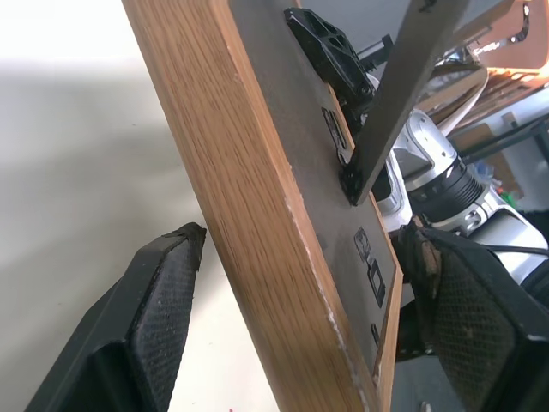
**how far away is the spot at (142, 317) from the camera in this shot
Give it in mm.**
62mm.

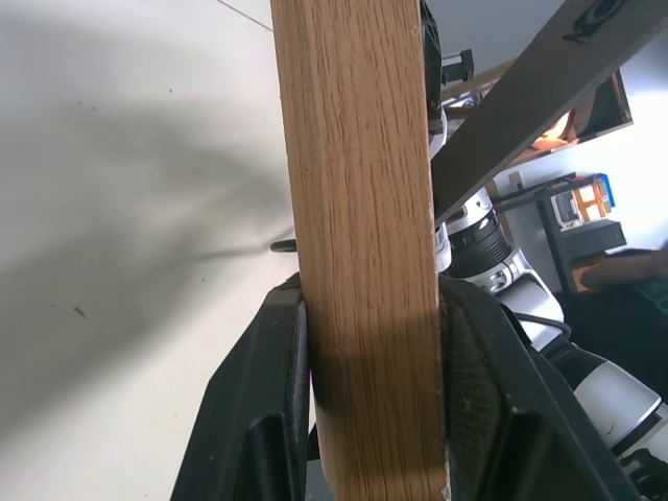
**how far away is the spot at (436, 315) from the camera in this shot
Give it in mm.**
78mm.

